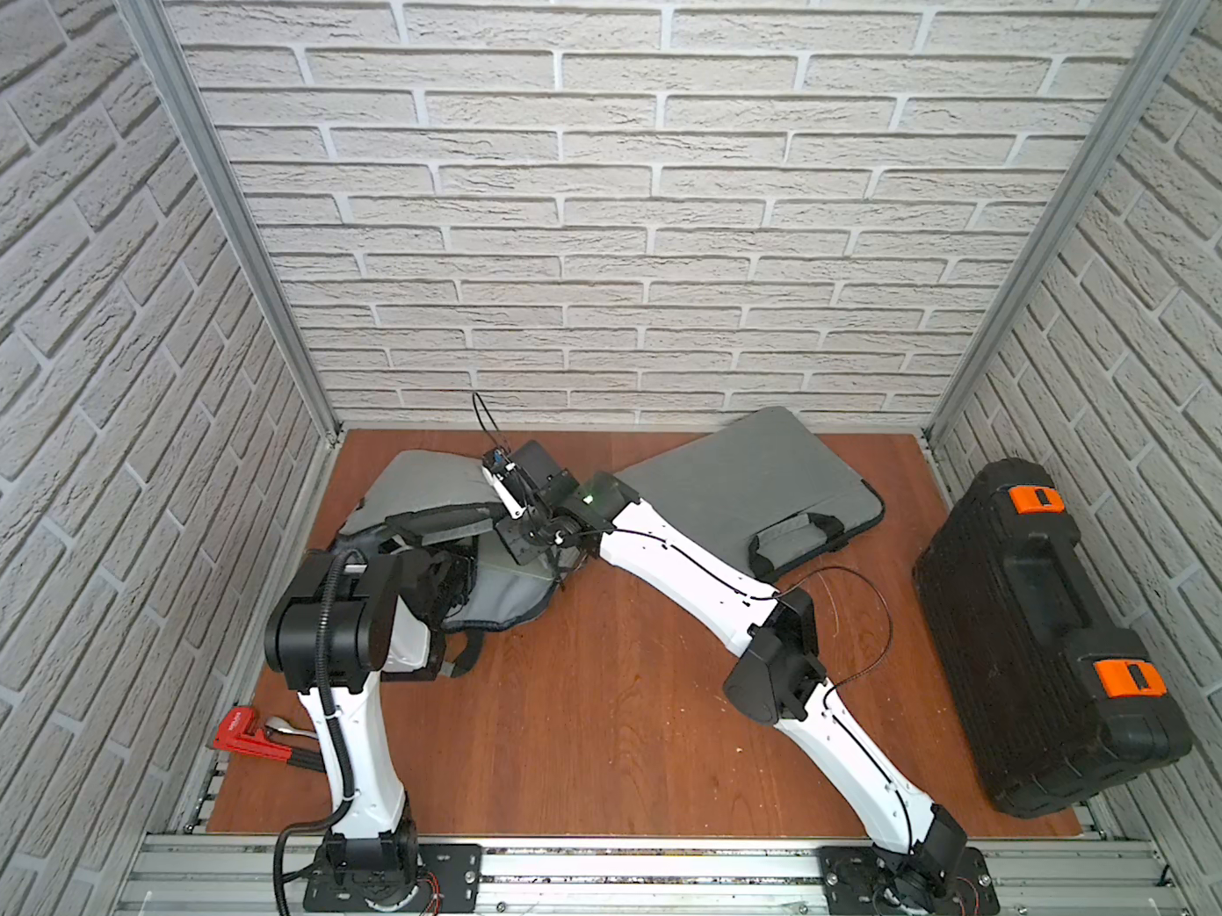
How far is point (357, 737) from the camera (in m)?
0.590
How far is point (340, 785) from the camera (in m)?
0.614
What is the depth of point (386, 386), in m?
1.204
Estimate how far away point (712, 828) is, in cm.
79.7
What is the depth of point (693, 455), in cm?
115.6
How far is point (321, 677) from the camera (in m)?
0.548
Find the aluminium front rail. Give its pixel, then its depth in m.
(178, 877), 0.768 m
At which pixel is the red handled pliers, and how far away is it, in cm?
(238, 730), 85.1 cm
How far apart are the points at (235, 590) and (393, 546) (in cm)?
25.2
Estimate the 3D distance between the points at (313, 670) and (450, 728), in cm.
36.6
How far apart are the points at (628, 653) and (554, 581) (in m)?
0.155
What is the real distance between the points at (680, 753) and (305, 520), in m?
0.769
